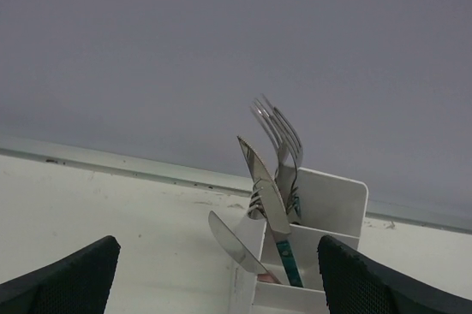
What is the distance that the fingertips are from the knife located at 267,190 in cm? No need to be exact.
13 centimeters
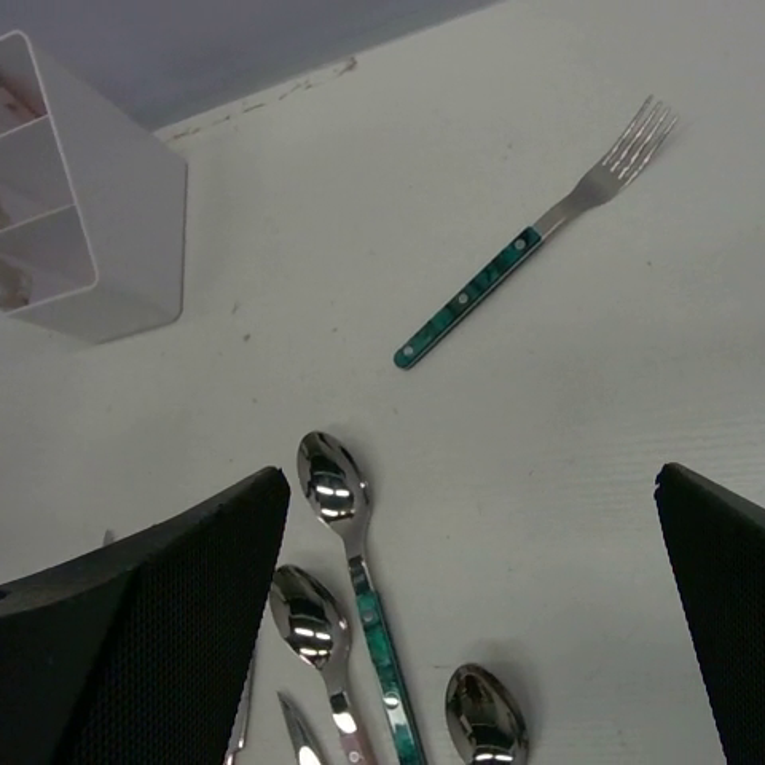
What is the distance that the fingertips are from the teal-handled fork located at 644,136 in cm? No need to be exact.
30 centimeters
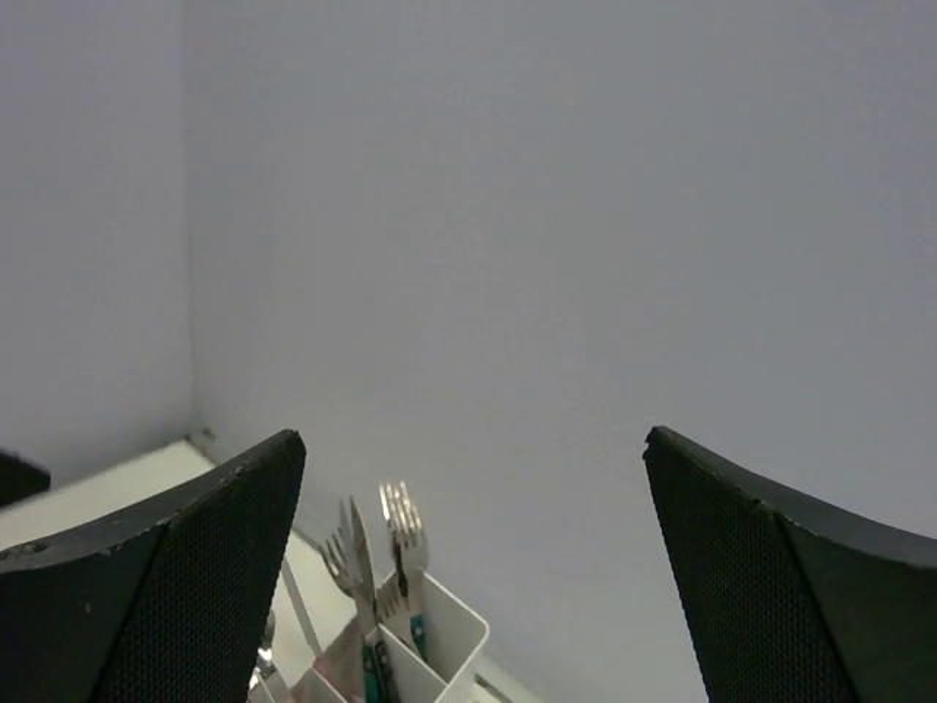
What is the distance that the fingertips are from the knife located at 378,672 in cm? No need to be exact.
37 centimeters
